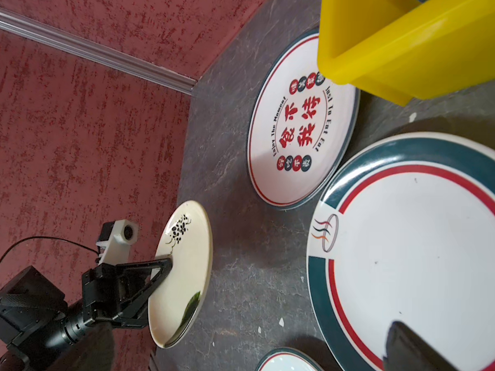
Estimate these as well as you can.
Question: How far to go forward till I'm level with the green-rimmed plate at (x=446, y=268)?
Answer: Looks like 7.5cm.

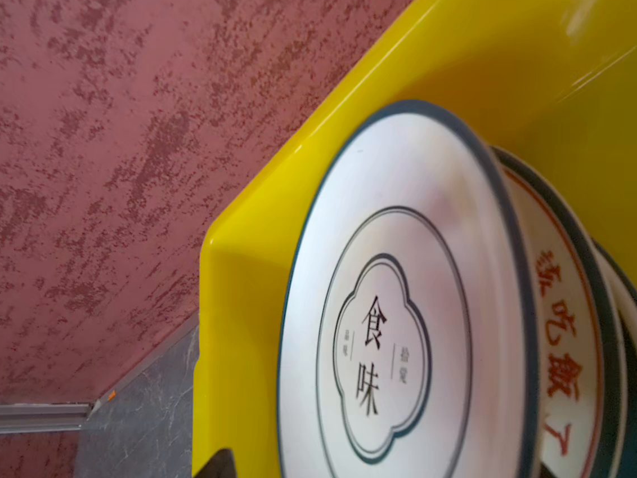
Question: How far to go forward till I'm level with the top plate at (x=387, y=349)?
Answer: Looks like 4.9cm.

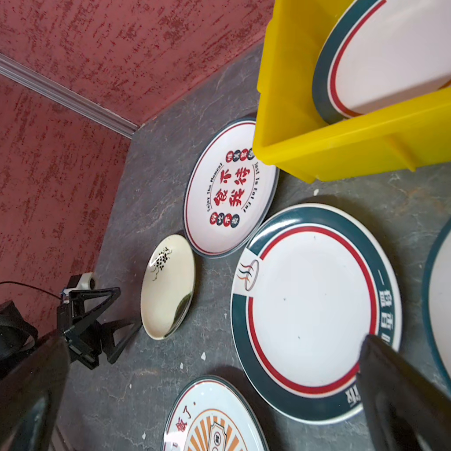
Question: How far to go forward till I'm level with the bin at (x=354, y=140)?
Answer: Looks like 14.0cm.

